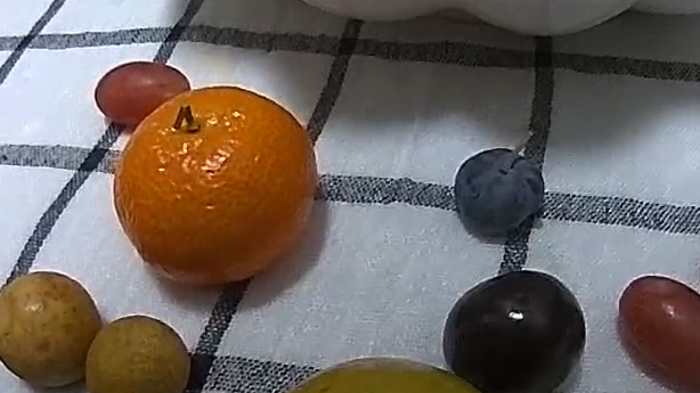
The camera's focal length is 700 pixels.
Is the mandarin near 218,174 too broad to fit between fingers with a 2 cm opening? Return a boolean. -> true
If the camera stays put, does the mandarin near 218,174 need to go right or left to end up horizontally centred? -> right
